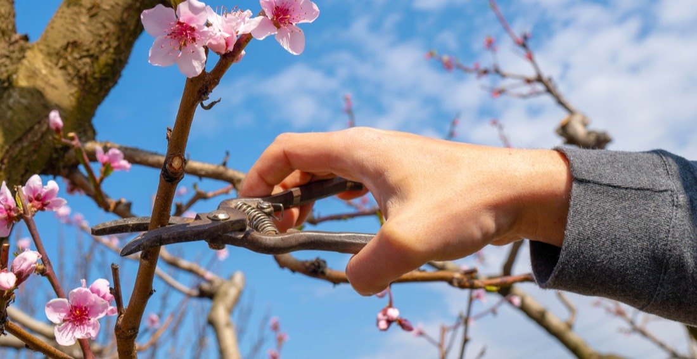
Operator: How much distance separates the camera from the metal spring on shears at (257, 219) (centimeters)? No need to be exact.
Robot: About 47cm from the camera.
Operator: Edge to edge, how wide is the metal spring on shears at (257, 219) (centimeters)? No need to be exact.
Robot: Close to 1cm.
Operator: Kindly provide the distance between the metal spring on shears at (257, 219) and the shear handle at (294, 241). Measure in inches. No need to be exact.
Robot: Close to 2in.
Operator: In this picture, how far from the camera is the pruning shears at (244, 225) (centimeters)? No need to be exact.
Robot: The camera is 43cm from the pruning shears at (244, 225).
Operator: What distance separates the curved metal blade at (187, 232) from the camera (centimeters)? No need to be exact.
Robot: I'd say 40cm.
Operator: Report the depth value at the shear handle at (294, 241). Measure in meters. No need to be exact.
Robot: Its depth is about 0.43m.
